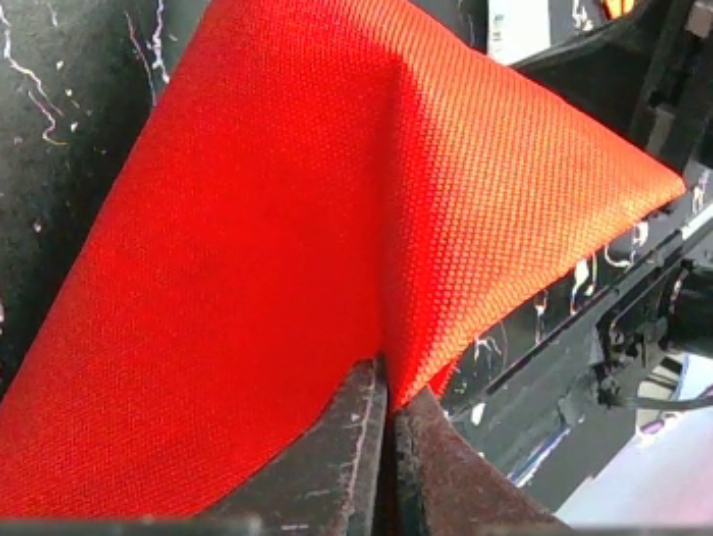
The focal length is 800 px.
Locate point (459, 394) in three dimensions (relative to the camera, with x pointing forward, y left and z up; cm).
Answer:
(39.2, -5.1, -6.2)

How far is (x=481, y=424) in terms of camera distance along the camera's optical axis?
415 mm

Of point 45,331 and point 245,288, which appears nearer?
point 245,288

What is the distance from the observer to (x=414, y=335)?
126 mm

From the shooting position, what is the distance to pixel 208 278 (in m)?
0.165

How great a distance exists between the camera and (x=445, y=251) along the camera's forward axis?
0.132m

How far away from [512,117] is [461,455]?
78 mm

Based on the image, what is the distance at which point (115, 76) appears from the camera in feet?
0.755

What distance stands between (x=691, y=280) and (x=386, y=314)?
458 millimetres

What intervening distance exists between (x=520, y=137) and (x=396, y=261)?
3.6 cm

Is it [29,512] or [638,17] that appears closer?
[29,512]

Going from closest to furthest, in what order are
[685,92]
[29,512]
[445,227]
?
[445,227] < [29,512] < [685,92]

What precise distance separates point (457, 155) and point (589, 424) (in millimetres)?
408

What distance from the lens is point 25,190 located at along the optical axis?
0.218 meters

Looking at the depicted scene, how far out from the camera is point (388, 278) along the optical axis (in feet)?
0.456

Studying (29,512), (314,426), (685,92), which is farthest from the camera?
(685,92)

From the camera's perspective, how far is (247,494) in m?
0.086

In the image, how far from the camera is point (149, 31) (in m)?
0.235

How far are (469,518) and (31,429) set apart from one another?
135 mm

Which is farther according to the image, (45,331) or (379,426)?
(45,331)

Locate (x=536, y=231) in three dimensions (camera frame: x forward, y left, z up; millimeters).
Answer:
(138, -32, 6)

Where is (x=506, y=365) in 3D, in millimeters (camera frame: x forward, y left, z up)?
(420, -80, -52)

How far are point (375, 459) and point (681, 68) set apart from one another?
0.209 meters
